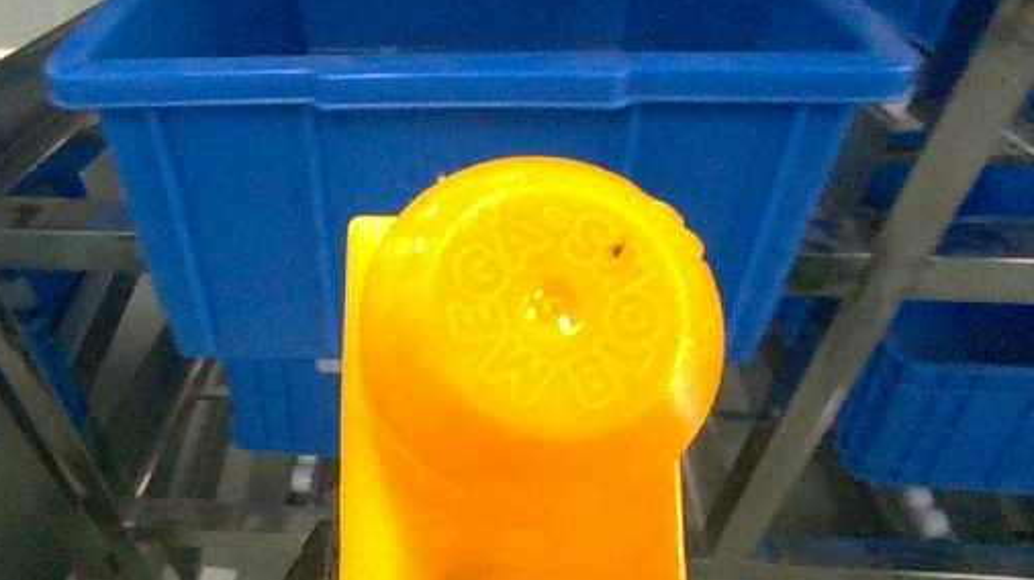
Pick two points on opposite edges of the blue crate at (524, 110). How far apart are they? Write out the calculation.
Actual span: about 31.5 cm
Edge pixels: (103, 110), (853, 110)
Apparent span = 853 - 103 = 750 px
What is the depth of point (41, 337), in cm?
73.5
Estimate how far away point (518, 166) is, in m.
0.066
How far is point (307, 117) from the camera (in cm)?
34.6
